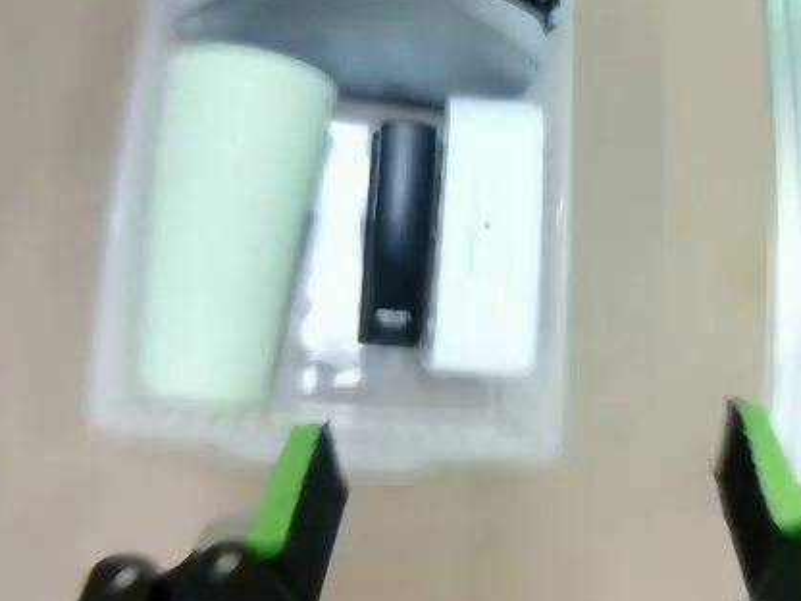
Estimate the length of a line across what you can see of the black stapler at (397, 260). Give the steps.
True size ≈ 11.0 cm
Opposite edges: (391, 344), (409, 123)
Size in the image = √((409 − 391)² + (344 − 123)²) = 222 px
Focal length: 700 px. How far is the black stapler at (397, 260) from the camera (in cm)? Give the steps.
Depth = focal length × true size ÷ size in the image = 700 × 11.0 ÷ 222 = 34.7 cm
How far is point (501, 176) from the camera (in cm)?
32.7
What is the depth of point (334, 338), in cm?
36.9
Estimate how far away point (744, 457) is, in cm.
12.6
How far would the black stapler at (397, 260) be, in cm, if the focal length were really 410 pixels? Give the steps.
Depth = focal length × true size ÷ size in the image = 410 × 11.0 ÷ 222 = 20.3 cm
